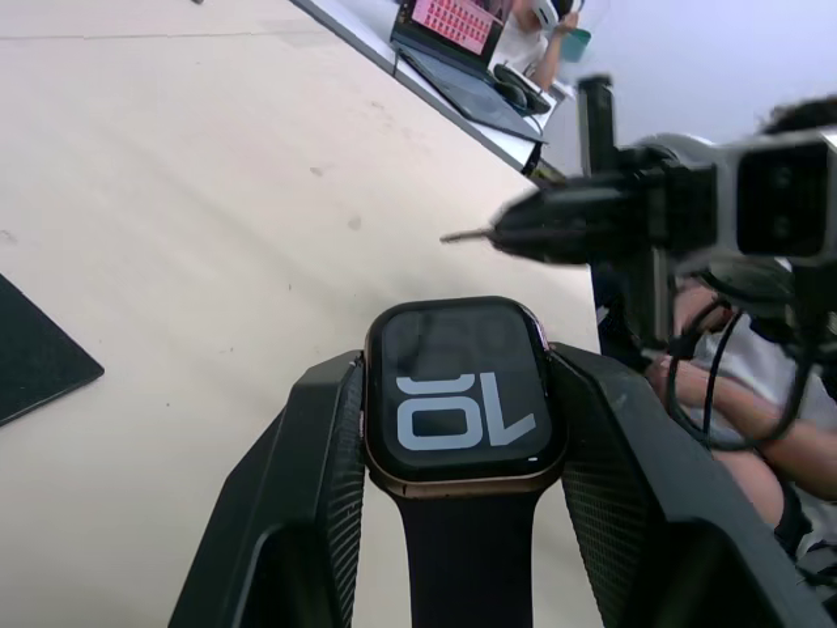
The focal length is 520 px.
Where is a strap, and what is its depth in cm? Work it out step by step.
Location: (468, 546)
Opposite edges: (409, 560), (530, 560)
Size in pixels = 530 - 409 = 121 px
True size ≈ 1.9 cm
Distance = focal length · true size / size in pixels = 520 · 1.9 / 121 = 8.2 cm
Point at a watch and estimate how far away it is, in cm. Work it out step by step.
Location: (463, 424)
Opposite edges: (366, 462), (561, 462)
Size in pixels = 561 - 366 = 195 px
True size ≈ 3.2 cm
Distance = focal length · true size / size in pixels = 520 · 3.2 / 195 = 8.5 cm
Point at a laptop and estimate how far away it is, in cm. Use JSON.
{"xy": [446, 38], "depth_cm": 83.1}
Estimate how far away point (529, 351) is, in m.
0.096
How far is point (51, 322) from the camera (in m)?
0.182
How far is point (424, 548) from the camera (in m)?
0.083
